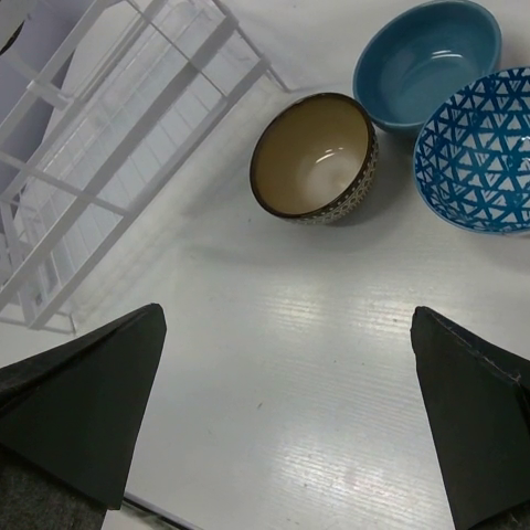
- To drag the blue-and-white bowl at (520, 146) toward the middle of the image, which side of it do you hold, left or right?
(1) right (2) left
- (2) left
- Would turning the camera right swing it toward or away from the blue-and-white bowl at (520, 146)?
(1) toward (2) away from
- (1) toward
